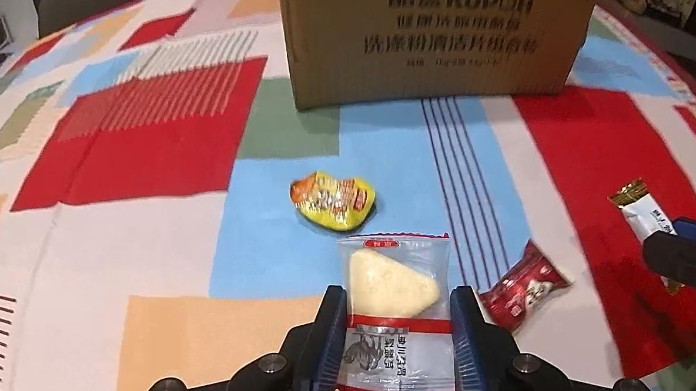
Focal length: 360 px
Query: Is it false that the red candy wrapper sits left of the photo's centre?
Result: yes
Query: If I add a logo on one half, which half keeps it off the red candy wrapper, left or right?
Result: left
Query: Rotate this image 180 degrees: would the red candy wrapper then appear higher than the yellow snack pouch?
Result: yes
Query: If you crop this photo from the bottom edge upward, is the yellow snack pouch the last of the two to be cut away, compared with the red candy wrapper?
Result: yes
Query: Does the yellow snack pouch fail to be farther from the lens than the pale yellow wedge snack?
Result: no
